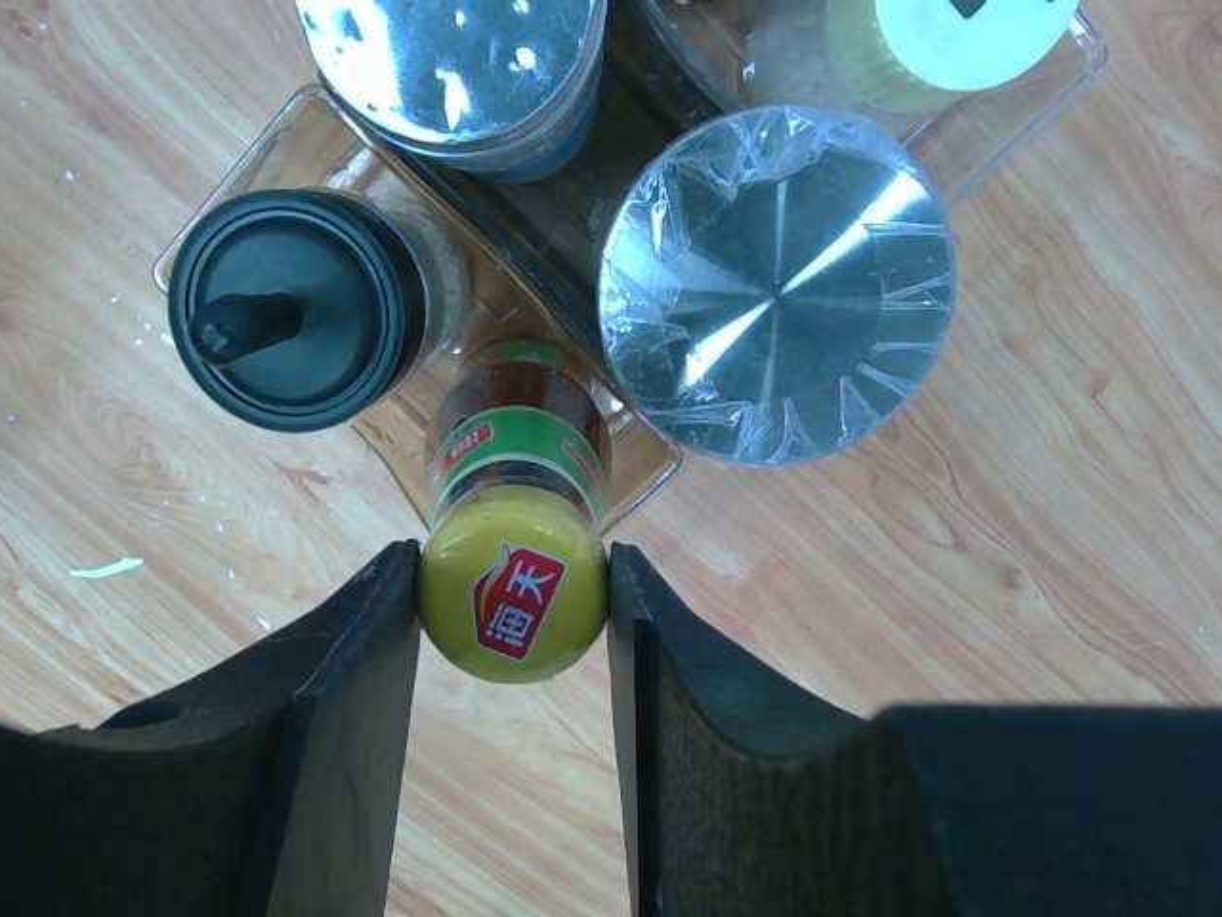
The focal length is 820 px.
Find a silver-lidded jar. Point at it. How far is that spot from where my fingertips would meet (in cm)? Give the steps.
Where the fingertips would meet: at (515, 562), depth ≈ 14.9 cm
Silver-lidded jar: at (778, 256), depth ≈ 15.3 cm
Ahead = object depth − fingertip depth = 15.3 − 14.9 = 0.4 cm
Right of the fingertips ≈ 4.9 cm
Down from the fingertips ≈ -5.6 cm
Straight-line distance = √(ahead² + right² + down²) = √(0.4² + 4.9² + (-5.6)²) = 7.5 cm
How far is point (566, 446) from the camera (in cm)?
17.5
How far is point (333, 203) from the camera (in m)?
0.20
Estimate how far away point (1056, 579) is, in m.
0.34
